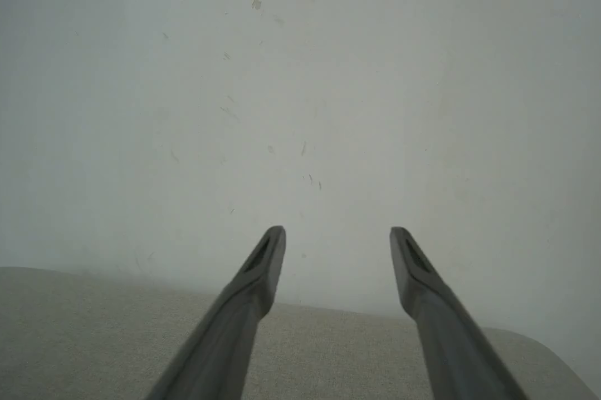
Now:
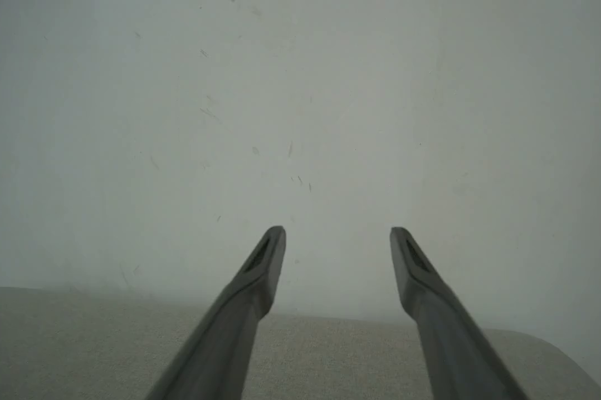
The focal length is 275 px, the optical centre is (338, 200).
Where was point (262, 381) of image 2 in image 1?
[271, 360]
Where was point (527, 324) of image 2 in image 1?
[519, 325]
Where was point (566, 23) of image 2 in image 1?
[567, 41]
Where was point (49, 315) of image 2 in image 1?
[70, 294]
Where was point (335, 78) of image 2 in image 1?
[348, 84]
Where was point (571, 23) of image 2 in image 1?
[572, 42]
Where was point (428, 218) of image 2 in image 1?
[429, 219]
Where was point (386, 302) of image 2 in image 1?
[386, 298]
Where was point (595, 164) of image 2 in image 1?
[590, 175]
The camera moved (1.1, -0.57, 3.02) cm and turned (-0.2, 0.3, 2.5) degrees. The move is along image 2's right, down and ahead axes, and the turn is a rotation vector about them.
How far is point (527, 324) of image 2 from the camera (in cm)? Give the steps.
Same point in image 1: (519, 325)
Lens distortion: small
With the camera's turn undone = (519, 325) rotated by (0.2, -0.3, -2.5) degrees = (522, 315)
Disparity in y = 315 - 324 = -9 px, too small to triangulate
Estimated depth ≈ 54.2 cm
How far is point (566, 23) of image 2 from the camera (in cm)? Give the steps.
Same point in image 1: (567, 41)
Lens distortion: too large to triangulate
Estimated depth ≈ 40.5 cm
